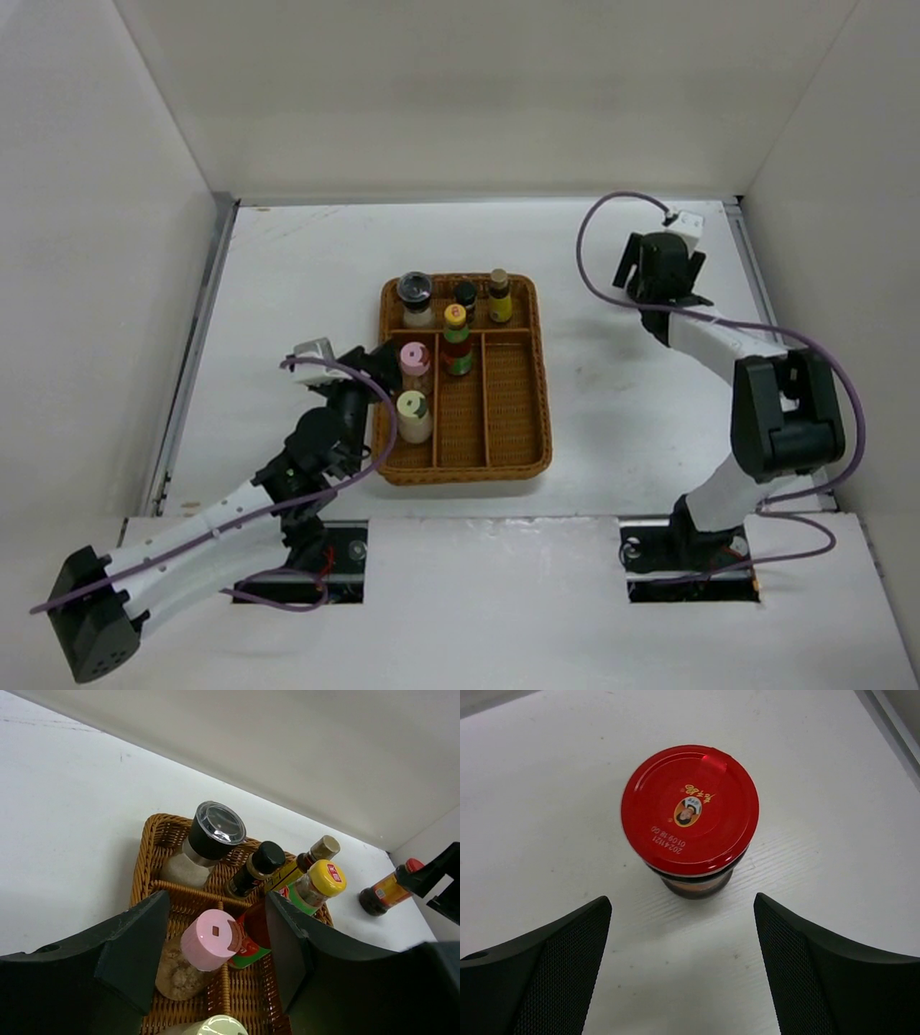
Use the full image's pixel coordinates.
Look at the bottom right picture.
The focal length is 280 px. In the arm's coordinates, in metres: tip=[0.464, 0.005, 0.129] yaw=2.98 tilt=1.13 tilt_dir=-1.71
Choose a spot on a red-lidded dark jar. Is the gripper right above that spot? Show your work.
Red-lidded dark jar: at (690, 813)
Spot straight below the gripper: (693, 917)
Gap right in the picture ≈ 0.007 m
Gap up in the picture ≈ 0.038 m
Picture right, in the arm's axes = (cos(yaw), sin(yaw)) = (cos(2.98), sin(2.98)) = (-0.987, 0.161)
Picture up, in the arm's axes = (-sin(yaw), cos(yaw)) = (-0.161, -0.987)
Move = gap right * picture right + gap up * picture up = 0.007 * (-0.987, 0.161) + 0.038 * (-0.161, -0.987) = (-0.013, -0.036) m
New position = tip + move = (0.464, 0.005) + (-0.013, -0.036) = (0.451, -0.031) m
Length of the move = sqrt((-0.013)^2 + (-0.036)^2) = 0.038 m
Lined up (within 0.02 m)? 0.038 >= 0.02, so no
